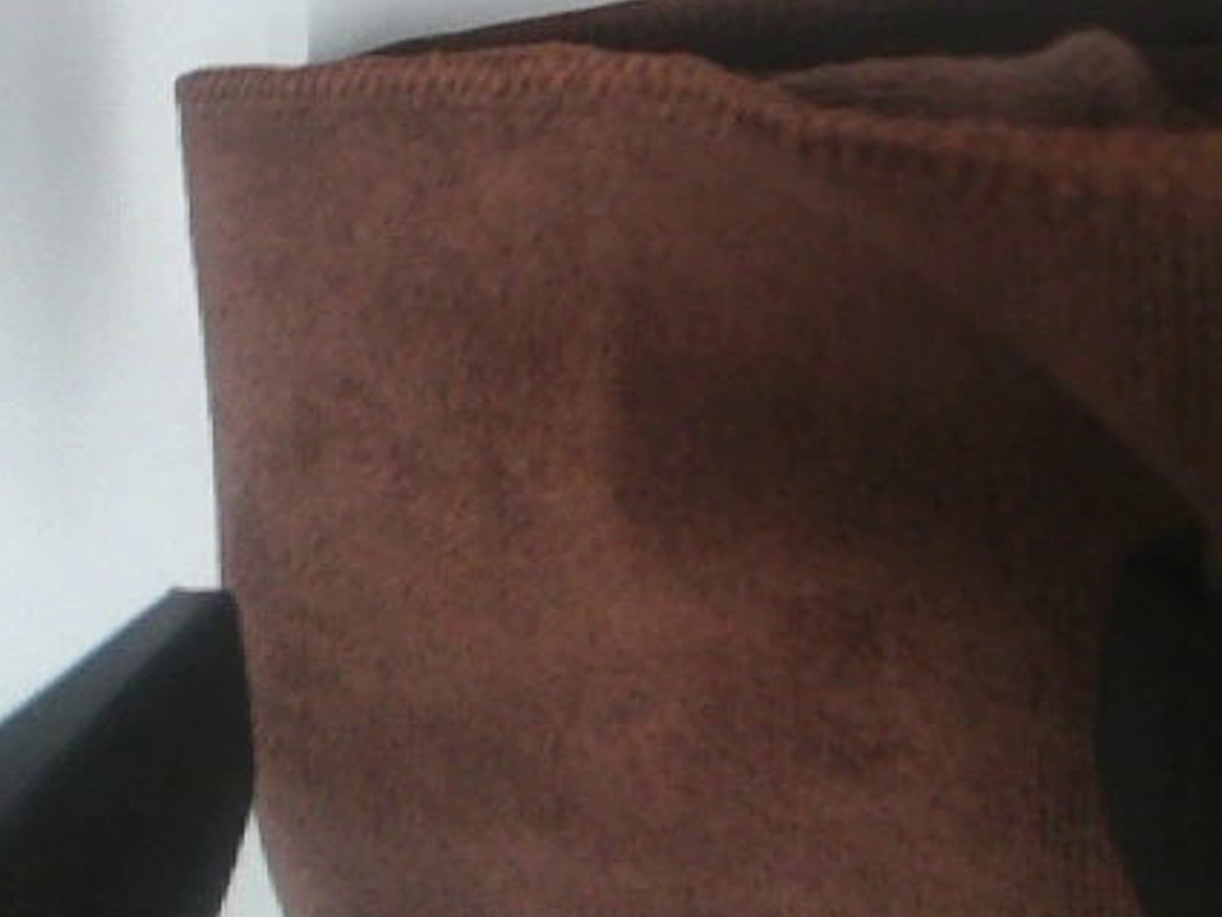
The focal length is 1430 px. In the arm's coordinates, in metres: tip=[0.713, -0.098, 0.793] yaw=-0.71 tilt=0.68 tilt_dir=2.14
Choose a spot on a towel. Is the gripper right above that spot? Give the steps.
Towel: at (749, 527)
Where the gripper would land: (797, 601)
Gap right in the image ≈ -0.006 m
Gap up in the image ≈ 0.007 m
Image right, in the arm's axes = (cos(yaw), sin(yaw)) = (cos(-0.71), sin(-0.71)) = (0.758, -0.652)
Image up, in the arm's axes = (-sin(yaw), cos(yaw)) = (0.652, 0.758)
Move = gap right * image right + gap up * image up = -0.006 * (0.758, -0.652) + 0.007 * (0.652, 0.758) = (0.000, 0.009) m
Goal = tip + move = (0.713, -0.098) + (0.000, 0.009) = (0.713, -0.089) m
Distance to move = sqrt(0.000^2 + 0.009^2) = 0.009 m
Lined up (within 0.02 m)? 0.009 < 0.02, so yes
